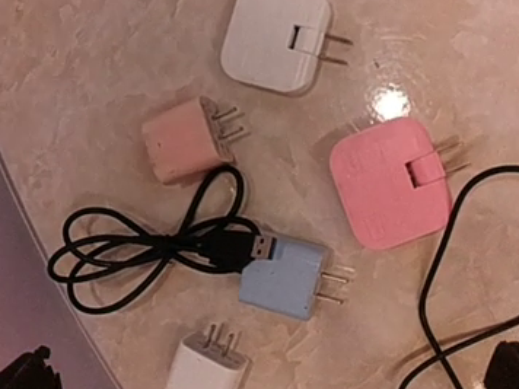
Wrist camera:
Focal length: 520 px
1. Which way would a fan aimed from the pink plug at (389,171) at the small white plug at (209,370) push the air, right or left as seen by the camera?
left
2. Cropping steadily from the left border, which object starts losing pixels first: the small white plug at (209,370) or the pink plug at (389,171)?
the small white plug
